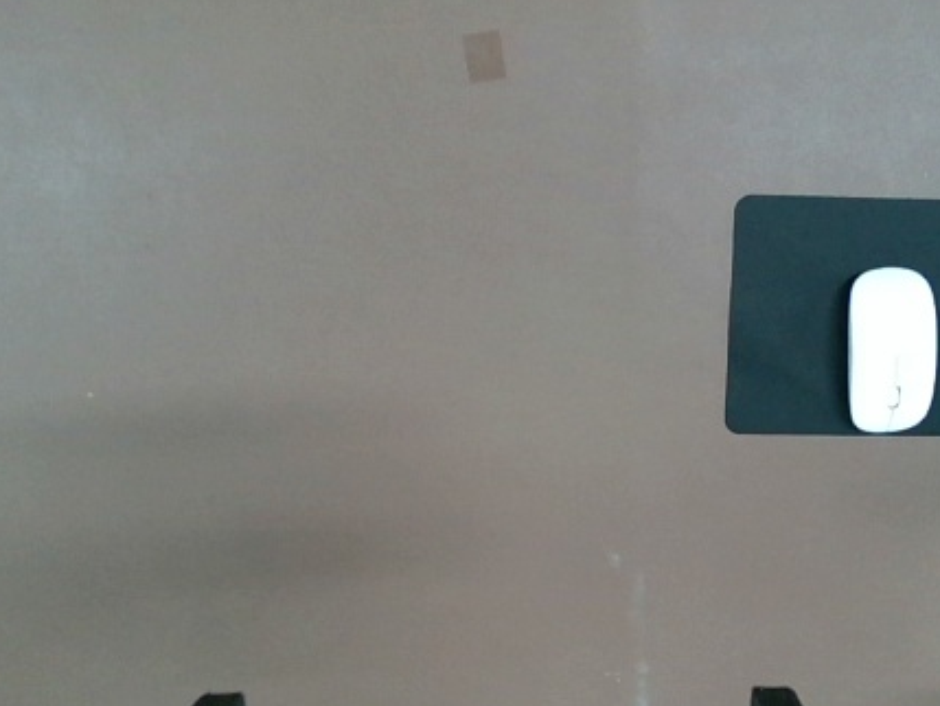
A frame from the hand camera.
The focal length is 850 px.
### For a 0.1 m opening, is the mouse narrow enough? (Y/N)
Y

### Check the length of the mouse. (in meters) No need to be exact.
0.11 m

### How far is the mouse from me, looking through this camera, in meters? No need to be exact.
0.56 m

